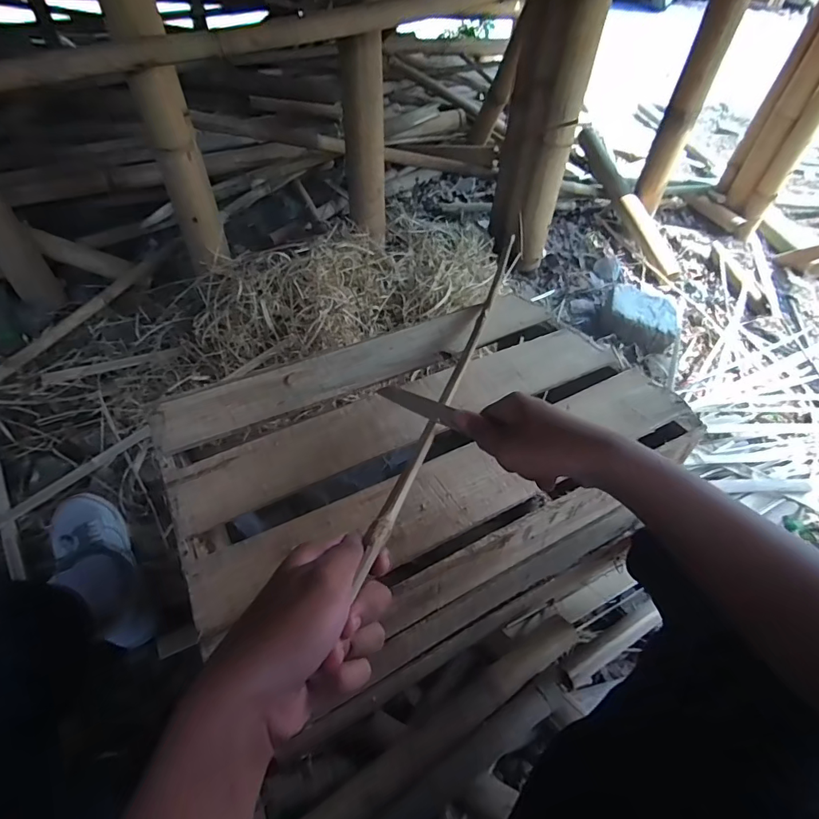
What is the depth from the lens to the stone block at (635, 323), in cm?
136.3
